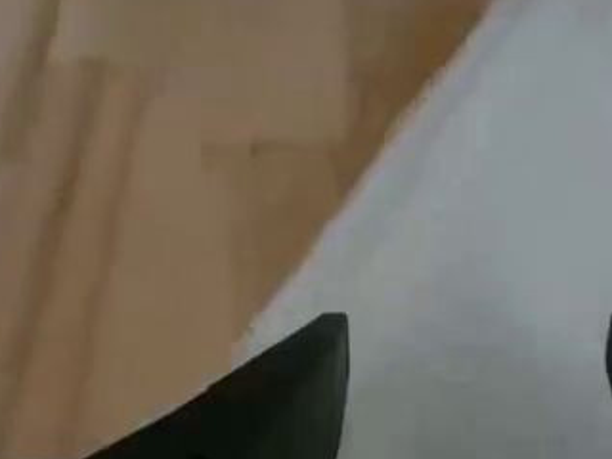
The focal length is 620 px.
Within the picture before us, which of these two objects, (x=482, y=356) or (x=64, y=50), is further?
(x=64, y=50)

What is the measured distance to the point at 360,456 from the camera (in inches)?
4.69

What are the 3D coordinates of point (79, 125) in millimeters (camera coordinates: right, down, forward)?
(-59, -28, 177)

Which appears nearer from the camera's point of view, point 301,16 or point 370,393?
point 370,393

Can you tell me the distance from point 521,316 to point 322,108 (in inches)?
3.11

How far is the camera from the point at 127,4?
20.5 centimetres

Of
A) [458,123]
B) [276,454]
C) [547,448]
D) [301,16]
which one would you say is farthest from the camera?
[301,16]

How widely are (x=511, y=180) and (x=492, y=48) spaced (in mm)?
50

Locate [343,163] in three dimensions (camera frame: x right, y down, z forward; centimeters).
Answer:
(1.0, -1.7, 16.0)

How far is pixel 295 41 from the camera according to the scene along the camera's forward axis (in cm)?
18.9

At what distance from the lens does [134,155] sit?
16.9 cm

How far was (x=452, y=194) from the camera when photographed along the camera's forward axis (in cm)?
14.9

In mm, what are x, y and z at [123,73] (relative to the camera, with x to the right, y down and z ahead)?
(-50, -44, 187)

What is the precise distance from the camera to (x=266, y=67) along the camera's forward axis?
0.601 ft

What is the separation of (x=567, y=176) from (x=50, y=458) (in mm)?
129

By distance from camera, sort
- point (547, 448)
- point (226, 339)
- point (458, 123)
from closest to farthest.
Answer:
1. point (547, 448)
2. point (226, 339)
3. point (458, 123)

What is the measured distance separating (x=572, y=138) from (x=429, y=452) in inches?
3.56

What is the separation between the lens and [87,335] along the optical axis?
0.464 ft

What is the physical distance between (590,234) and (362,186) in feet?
0.186

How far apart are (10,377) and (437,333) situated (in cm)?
8.8

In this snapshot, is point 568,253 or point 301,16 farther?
point 301,16

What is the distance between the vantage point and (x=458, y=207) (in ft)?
0.483

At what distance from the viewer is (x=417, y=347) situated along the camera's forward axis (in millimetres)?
130
